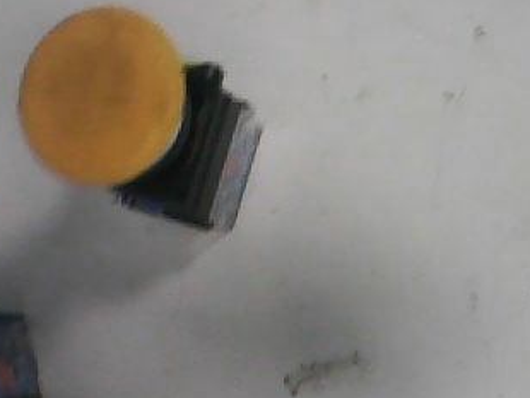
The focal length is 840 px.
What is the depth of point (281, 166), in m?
0.25
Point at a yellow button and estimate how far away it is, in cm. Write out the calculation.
Pixel: (103, 81)
Opposite edges: (101, 7), (101, 185)
Span in the image = 185 - 7 = 178 px
Actual span ≈ 3.9 cm
Distance = focal length × actual span / span in the image = 840 × 3.9 / 178 = 18.4 cm
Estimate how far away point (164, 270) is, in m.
0.25
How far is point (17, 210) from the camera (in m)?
0.26
